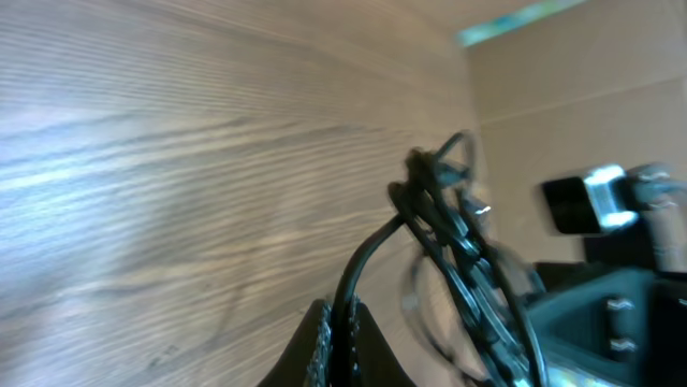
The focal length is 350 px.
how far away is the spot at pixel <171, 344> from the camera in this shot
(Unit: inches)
10.5 inches
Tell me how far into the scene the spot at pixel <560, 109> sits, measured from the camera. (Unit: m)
0.825 meters
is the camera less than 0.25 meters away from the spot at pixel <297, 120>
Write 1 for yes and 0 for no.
0
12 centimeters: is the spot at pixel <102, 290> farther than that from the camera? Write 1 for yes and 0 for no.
1
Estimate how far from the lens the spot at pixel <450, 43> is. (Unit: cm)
84.8 centimeters
